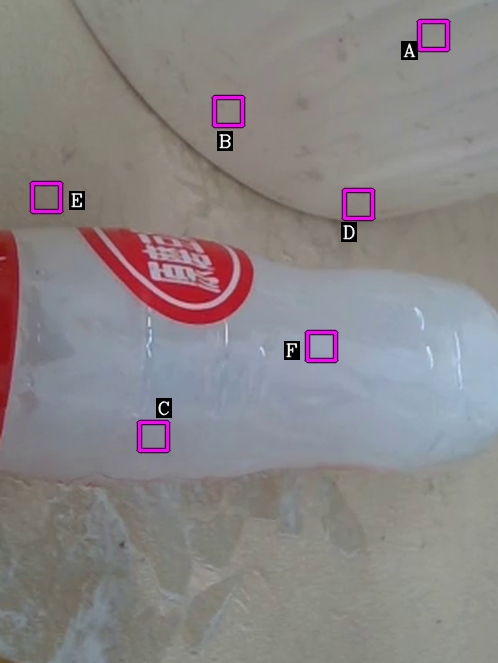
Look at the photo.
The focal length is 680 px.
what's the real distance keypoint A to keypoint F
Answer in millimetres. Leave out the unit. 67
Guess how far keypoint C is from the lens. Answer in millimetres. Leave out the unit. 132
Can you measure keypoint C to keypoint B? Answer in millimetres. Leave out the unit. 91
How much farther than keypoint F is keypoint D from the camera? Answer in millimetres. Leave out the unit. 62
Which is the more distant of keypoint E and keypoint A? keypoint E
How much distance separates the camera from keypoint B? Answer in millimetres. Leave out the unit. 176
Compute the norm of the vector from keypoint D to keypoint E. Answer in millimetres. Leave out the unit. 96
